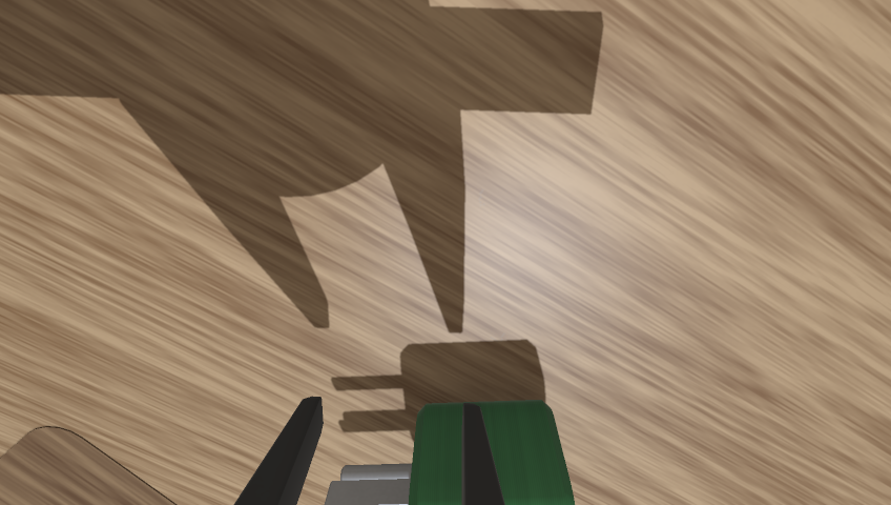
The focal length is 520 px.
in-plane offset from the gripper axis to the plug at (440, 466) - right 9 millimeters, then down 10 millimeters
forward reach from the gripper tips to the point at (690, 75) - 21 millimeters
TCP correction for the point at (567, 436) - right 40 millimeters, then down 24 millimeters
